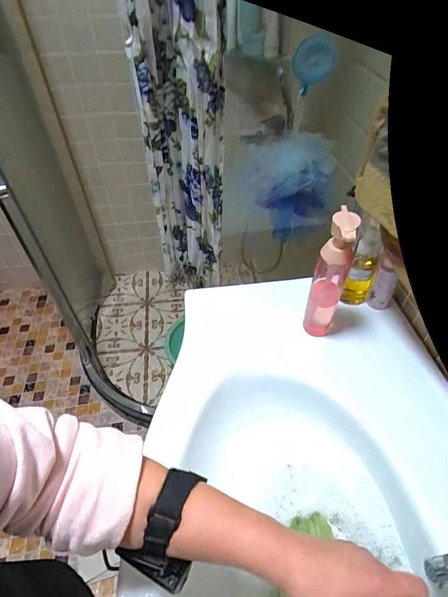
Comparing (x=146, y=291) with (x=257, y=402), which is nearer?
(x=257, y=402)

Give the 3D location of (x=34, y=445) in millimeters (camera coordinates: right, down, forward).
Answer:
(-142, 109, 260)

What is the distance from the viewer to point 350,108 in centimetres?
86.8

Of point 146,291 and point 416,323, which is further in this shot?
point 146,291

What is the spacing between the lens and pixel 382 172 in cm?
49.9

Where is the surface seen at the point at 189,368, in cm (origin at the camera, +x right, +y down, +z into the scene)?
(-6.7, 13.4, 66.5)

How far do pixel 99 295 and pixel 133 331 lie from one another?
34.7cm

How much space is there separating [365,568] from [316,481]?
0.272 m

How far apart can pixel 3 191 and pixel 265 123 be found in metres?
0.876

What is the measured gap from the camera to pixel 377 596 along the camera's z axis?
0.275 m

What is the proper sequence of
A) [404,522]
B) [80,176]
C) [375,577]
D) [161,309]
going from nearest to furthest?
1. [375,577]
2. [404,522]
3. [80,176]
4. [161,309]

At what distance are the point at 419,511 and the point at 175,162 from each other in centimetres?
69.8

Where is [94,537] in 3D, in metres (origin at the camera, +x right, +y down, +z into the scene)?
(-0.104, 0.191, 0.279)

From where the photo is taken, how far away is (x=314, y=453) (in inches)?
22.53

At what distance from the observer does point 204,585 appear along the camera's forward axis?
44.9 cm

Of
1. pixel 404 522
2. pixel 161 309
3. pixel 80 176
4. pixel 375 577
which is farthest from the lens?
pixel 161 309

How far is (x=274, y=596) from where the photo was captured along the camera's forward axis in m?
0.461

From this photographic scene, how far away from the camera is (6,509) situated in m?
0.247

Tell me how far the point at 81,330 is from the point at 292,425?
1270mm

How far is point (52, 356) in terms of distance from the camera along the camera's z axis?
6.151ft

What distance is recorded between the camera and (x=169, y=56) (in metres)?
0.501

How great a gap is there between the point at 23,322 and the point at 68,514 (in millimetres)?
1983

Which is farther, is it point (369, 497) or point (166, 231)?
point (166, 231)
